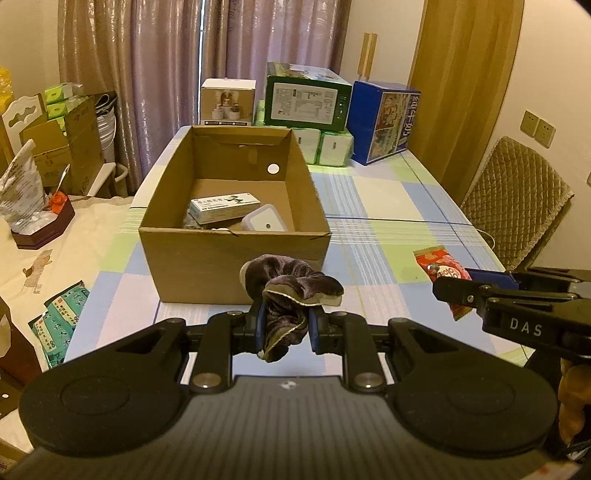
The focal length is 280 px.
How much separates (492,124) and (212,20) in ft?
5.039

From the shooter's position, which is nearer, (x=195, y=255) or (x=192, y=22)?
(x=195, y=255)

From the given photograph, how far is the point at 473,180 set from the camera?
109.9 centimetres

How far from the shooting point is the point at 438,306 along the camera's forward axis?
406mm

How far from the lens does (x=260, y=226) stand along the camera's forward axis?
440mm

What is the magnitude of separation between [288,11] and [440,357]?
1.738 meters

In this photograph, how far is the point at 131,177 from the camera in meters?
1.698

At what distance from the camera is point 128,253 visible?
415mm

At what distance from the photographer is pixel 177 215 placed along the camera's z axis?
1.489 ft

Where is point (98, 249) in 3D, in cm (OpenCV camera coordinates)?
(-62.8, 4.8, 75.4)

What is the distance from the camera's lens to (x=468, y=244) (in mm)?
552

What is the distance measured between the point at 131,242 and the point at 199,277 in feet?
0.677

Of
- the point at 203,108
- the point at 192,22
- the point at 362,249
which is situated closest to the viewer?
the point at 362,249

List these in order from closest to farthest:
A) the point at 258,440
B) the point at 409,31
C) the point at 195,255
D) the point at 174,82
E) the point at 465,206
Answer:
the point at 258,440, the point at 195,255, the point at 409,31, the point at 465,206, the point at 174,82

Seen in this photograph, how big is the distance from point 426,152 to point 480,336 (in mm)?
845

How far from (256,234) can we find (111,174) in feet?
4.629

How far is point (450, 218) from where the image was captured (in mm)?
625

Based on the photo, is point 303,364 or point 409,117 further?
point 409,117

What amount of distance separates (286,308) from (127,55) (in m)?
1.801

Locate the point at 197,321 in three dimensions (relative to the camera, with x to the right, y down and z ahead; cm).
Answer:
(-12.2, 11.6, 34.3)

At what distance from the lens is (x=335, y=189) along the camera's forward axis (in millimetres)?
644

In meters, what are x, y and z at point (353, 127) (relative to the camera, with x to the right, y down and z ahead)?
(0.185, -0.307, 0.733)

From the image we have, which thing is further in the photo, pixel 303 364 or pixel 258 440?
pixel 303 364
